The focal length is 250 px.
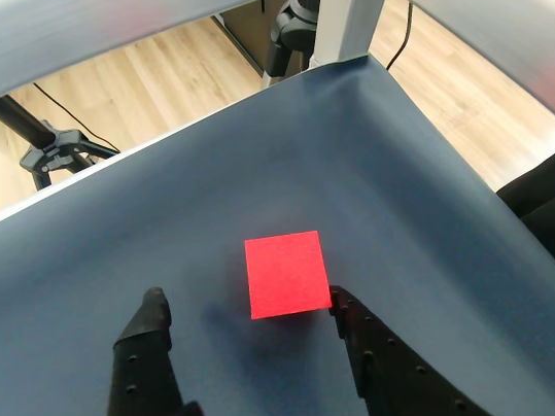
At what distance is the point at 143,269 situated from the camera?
15.4cm

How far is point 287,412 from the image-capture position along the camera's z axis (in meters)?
0.127

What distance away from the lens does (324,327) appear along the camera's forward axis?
0.142 m

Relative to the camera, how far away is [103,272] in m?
0.153

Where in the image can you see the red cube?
(287, 275)

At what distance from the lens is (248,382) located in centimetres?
13.2

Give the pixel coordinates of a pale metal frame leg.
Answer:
(343, 13)

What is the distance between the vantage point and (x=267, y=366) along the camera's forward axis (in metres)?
0.135
